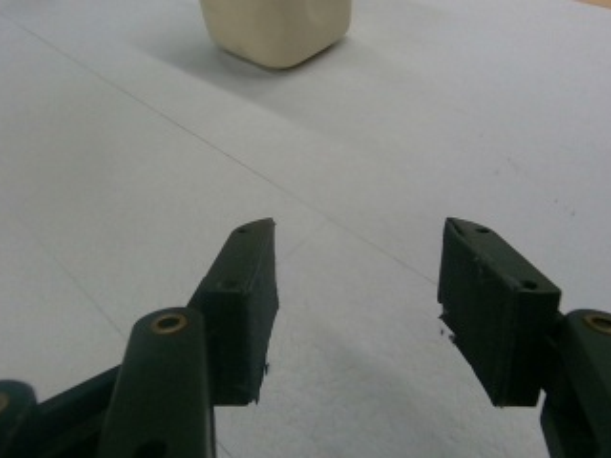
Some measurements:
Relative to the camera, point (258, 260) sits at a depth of 3.3 inches.
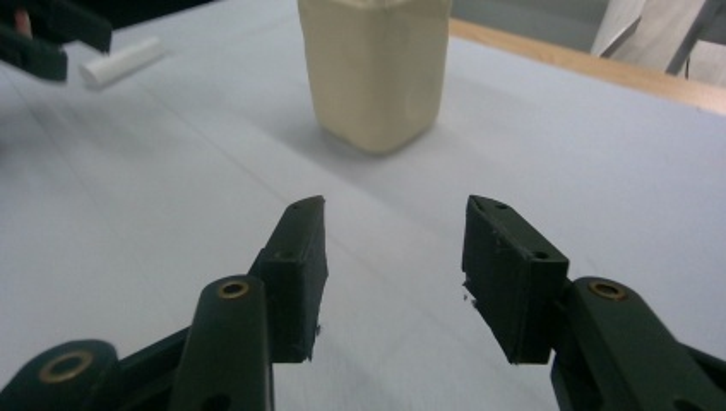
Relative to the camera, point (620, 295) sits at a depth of 2.6 inches.
